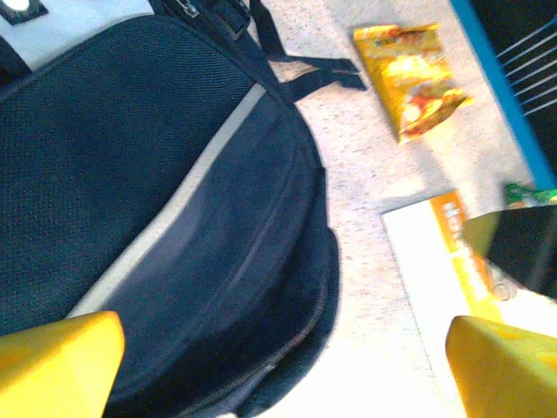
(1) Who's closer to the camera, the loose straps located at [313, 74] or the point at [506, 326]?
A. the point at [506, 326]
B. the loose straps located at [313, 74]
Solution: A
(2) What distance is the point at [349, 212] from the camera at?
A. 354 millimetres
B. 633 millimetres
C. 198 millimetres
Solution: A
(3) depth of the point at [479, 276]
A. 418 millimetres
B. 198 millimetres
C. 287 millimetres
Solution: A
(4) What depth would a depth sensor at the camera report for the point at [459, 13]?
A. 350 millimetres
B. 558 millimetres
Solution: B
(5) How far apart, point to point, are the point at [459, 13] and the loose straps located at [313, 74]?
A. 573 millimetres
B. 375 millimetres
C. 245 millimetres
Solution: B
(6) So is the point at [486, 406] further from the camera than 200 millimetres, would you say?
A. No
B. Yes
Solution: A
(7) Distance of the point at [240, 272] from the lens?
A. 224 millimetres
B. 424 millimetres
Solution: A
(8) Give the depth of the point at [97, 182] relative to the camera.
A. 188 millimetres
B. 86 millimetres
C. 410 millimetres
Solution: A
